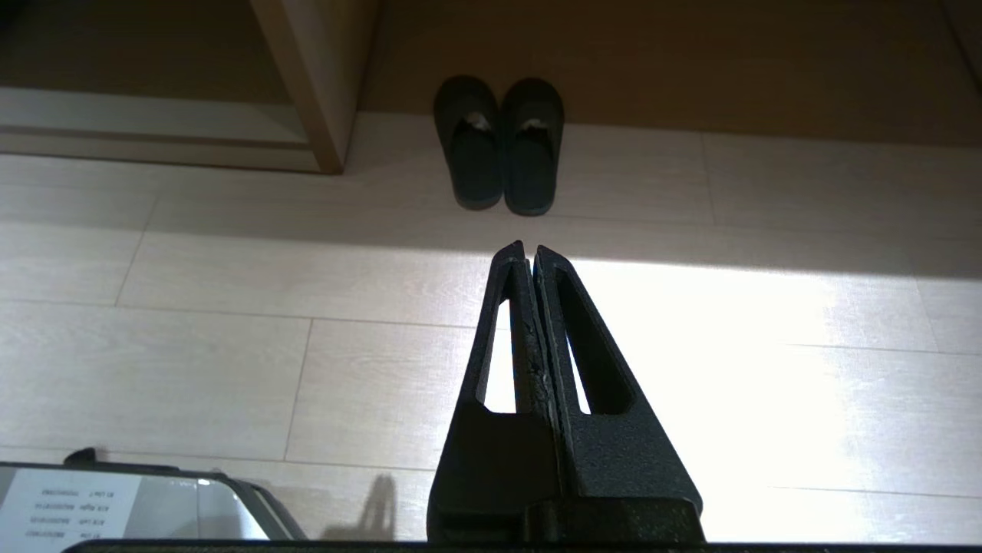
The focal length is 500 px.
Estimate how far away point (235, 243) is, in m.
0.756
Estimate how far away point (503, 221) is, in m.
0.783
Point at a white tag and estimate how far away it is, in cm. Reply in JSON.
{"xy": [66, 508], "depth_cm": 38.5}
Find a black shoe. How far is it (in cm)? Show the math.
Position in the image: (465, 106)
Opposite edges: (443, 148), (498, 136)
Span in pixels = √((498 - 443)² + (148 - 136)²) = 56 px
Real span ≈ 9.2 cm
Depth = focal length × real span / span in pixels = 500 × 9.2 / 56 = 82.1 cm
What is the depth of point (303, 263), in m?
0.746
